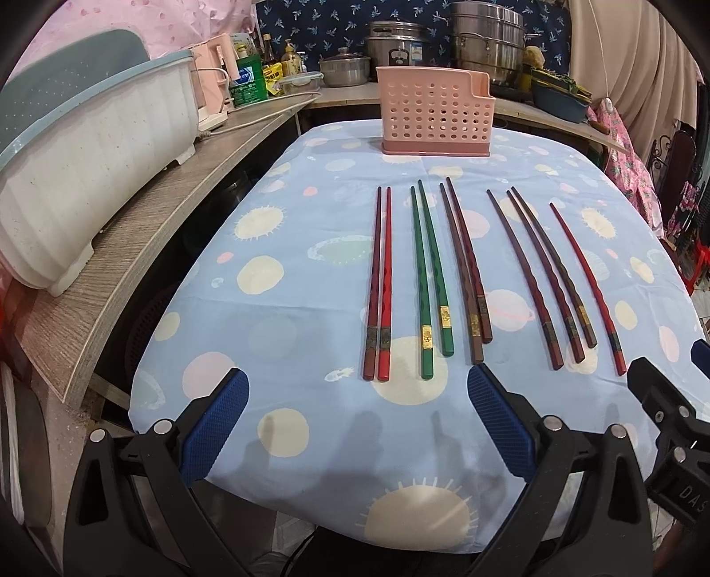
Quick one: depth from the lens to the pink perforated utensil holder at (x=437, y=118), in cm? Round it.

34 centimetres.

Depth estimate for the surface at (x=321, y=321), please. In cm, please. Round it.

21 centimetres.

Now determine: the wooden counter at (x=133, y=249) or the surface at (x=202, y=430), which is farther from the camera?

The wooden counter at (x=133, y=249).

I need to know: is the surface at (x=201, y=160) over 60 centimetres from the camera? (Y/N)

N.

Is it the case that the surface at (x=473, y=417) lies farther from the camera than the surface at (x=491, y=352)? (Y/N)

N.

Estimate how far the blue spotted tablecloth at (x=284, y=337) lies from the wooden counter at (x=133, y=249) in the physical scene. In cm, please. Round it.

18 centimetres.

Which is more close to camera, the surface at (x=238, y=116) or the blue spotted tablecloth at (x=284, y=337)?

The blue spotted tablecloth at (x=284, y=337).

